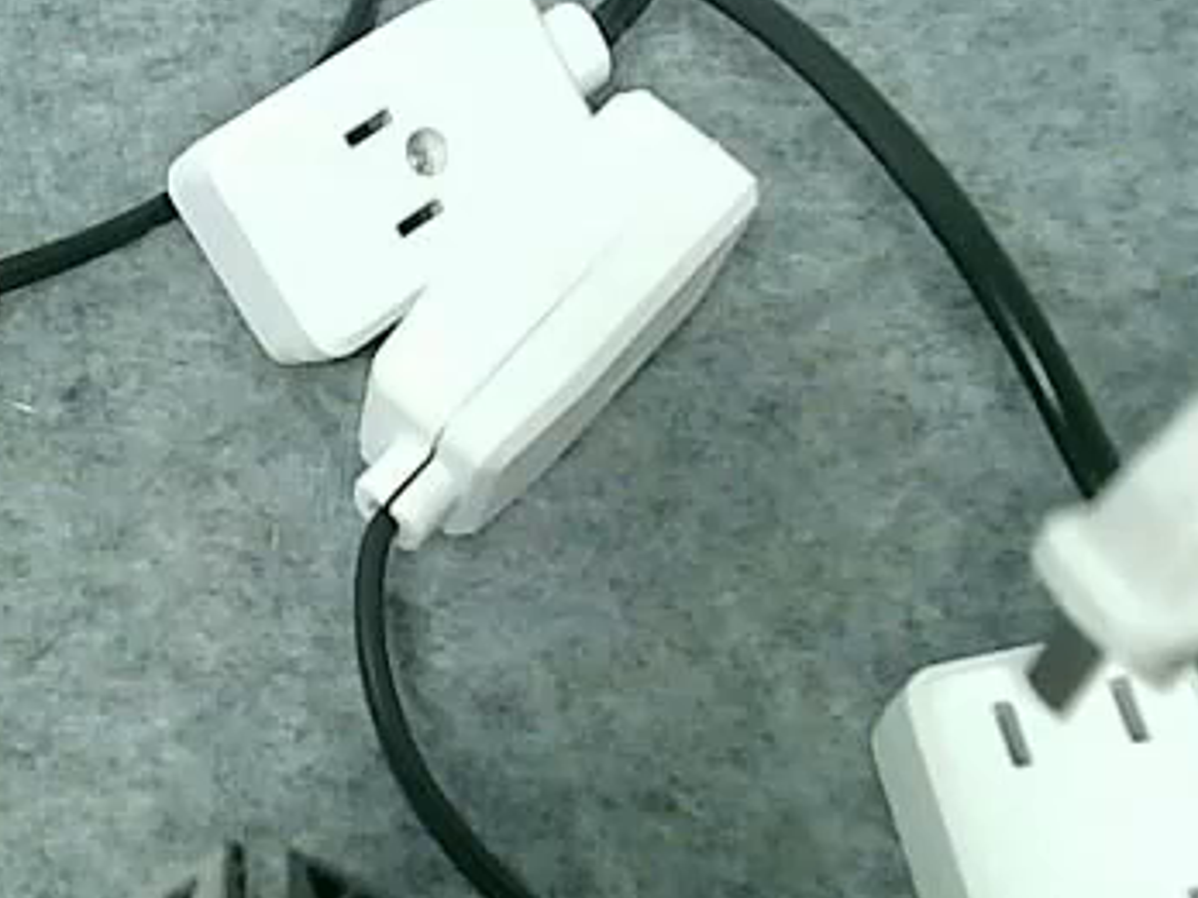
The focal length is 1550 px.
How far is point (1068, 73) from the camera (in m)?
0.217
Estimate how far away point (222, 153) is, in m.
0.180
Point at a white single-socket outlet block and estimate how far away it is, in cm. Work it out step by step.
Position in the image: (321, 204)
Edge pixels: (224, 280), (600, 38)
Apparent size = √((600 - 224)² + (280 - 38)²) = 447 px
True size ≈ 5.7 cm
Distance from the camera = focal length × true size / apparent size = 1550 × 5.7 / 447 = 19.8 cm
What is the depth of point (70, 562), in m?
0.193
